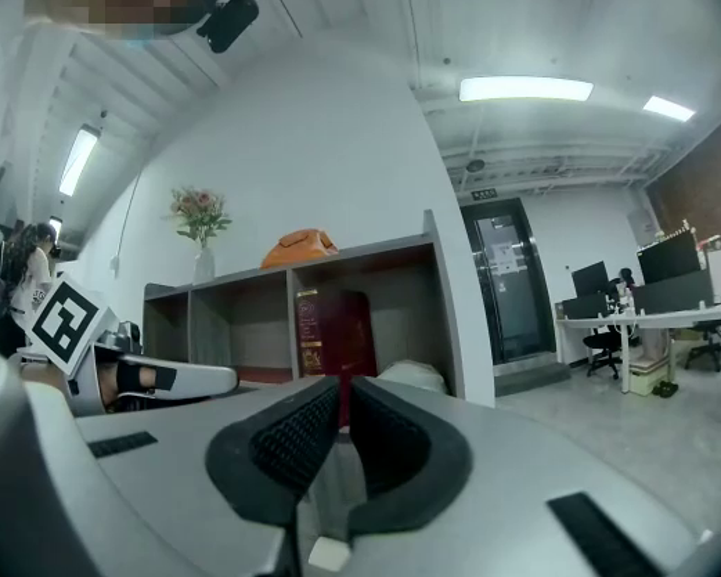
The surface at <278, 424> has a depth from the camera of 2.5in.
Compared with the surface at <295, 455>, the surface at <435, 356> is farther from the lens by 11.7in.
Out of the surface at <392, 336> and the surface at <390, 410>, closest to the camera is the surface at <390, 410>.
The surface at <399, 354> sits 15.3in from the camera.
